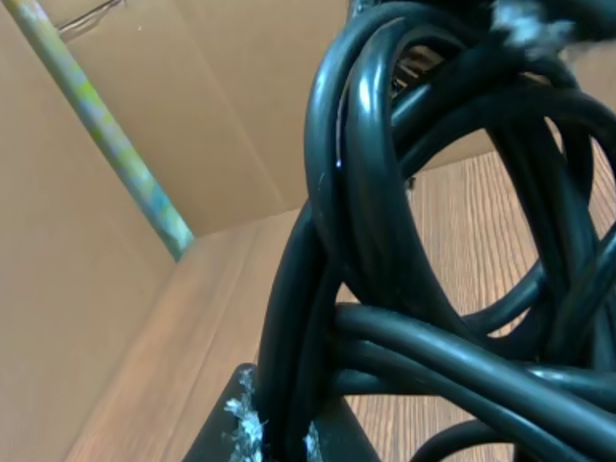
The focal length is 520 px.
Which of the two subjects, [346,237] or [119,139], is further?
[119,139]

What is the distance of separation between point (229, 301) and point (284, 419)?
0.728 m

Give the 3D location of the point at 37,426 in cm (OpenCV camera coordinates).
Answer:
(-34.3, 24.7, 65.6)

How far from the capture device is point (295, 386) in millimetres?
87

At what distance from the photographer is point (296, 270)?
88 millimetres

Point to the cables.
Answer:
(455, 195)

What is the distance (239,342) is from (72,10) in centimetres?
57.6

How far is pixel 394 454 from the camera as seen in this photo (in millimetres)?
482

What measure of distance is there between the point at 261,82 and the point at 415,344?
2.538ft

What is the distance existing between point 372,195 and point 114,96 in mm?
894

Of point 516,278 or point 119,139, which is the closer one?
point 516,278

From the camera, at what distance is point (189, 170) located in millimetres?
942

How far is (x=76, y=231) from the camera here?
0.784 metres

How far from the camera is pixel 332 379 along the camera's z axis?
0.088 meters

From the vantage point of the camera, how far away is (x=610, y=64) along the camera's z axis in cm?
71.8

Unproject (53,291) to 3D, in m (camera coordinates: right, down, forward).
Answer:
(-0.357, 0.085, 0.721)

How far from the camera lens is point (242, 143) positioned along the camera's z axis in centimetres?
88.2

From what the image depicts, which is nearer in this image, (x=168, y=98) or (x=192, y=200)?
(x=168, y=98)
